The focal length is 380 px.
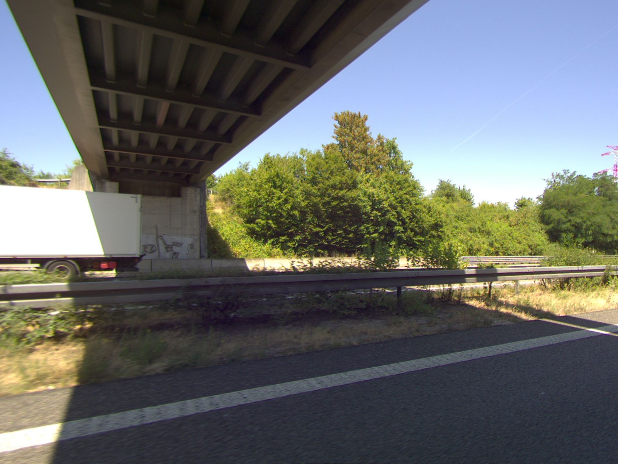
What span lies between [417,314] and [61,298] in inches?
228

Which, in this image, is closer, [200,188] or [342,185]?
[200,188]

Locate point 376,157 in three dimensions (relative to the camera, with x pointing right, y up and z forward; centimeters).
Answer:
(706, 743, 3916)

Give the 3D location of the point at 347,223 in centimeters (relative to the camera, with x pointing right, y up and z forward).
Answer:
(345, 71, 3361)

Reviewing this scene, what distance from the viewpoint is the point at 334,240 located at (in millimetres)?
32979

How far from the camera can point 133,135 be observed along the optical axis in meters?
17.0

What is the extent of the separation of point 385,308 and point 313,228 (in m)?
26.0

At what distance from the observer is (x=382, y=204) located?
112 ft

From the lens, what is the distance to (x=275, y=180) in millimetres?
31277

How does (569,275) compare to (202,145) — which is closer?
(569,275)

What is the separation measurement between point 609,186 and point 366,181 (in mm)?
41421

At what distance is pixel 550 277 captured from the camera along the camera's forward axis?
10.5 metres

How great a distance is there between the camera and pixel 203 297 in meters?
6.09

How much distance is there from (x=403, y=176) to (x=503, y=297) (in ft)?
99.6

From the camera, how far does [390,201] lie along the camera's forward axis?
130 feet

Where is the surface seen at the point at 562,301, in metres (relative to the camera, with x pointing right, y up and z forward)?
(5.73, -1.52, 8.21)

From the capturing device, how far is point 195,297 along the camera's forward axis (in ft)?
19.6

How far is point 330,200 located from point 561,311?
96.3 ft

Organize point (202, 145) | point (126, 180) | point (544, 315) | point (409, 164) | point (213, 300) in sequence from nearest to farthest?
1. point (213, 300)
2. point (544, 315)
3. point (202, 145)
4. point (126, 180)
5. point (409, 164)

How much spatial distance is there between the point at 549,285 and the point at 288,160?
27.7 meters

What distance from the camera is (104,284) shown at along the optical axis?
5.48 metres

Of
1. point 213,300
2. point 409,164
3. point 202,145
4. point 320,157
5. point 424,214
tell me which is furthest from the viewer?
point 409,164

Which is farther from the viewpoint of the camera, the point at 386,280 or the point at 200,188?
the point at 200,188
